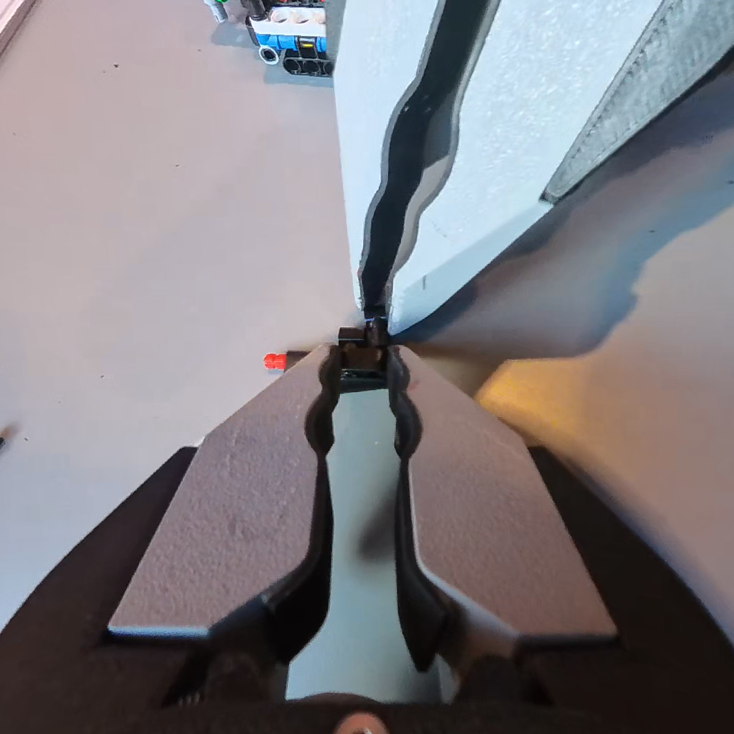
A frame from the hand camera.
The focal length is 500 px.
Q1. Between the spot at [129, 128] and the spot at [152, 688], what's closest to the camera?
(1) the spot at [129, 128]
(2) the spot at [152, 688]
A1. 2

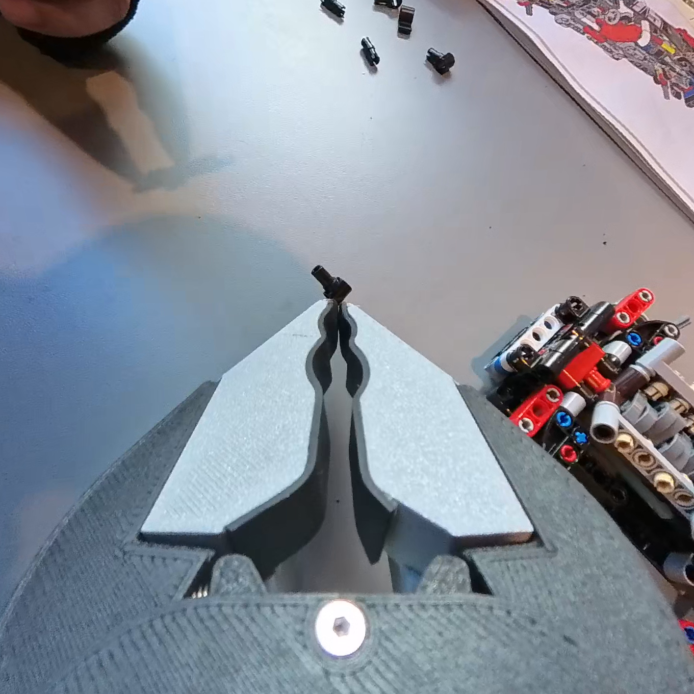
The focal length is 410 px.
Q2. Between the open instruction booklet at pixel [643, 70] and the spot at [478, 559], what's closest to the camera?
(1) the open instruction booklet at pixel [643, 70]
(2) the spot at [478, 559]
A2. 2

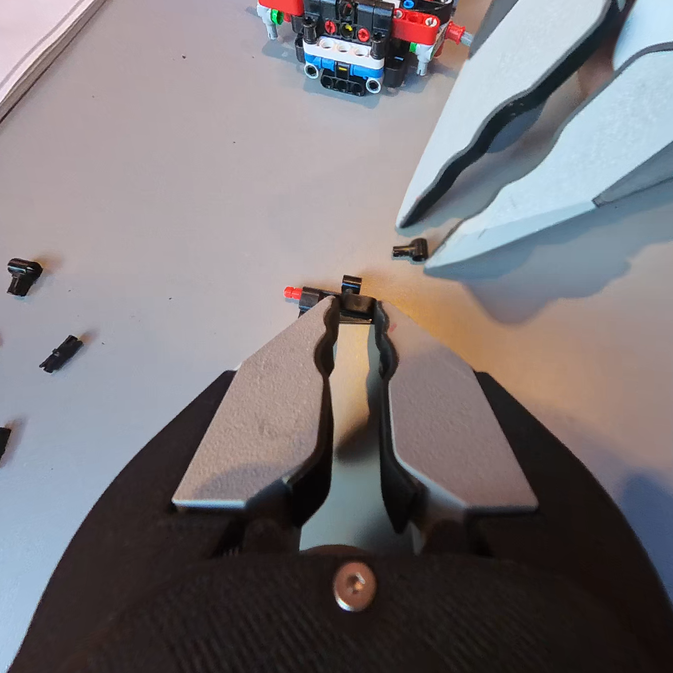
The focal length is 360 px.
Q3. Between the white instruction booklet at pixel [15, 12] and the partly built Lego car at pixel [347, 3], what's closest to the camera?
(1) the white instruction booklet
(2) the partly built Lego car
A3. 2

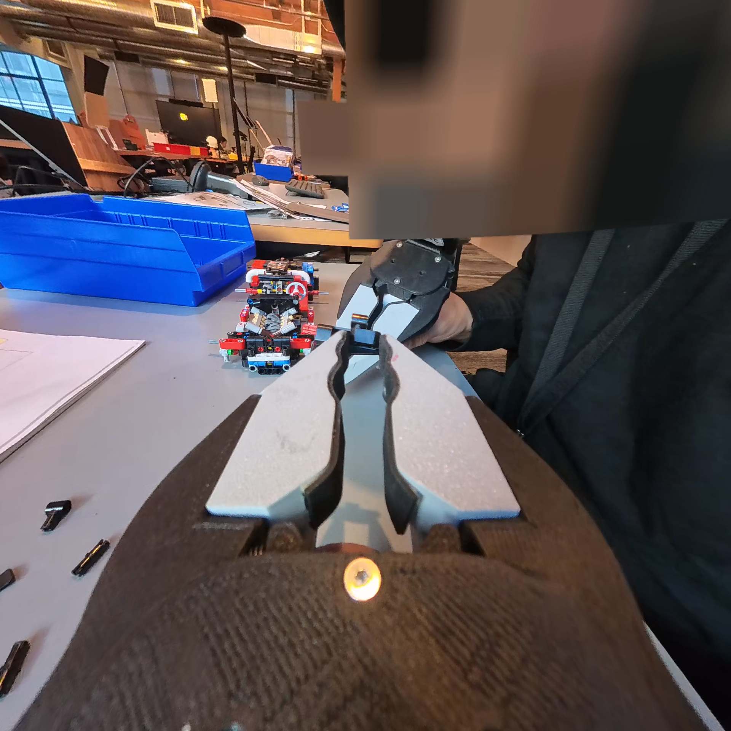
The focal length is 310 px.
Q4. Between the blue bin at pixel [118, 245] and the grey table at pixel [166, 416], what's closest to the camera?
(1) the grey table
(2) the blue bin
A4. 1

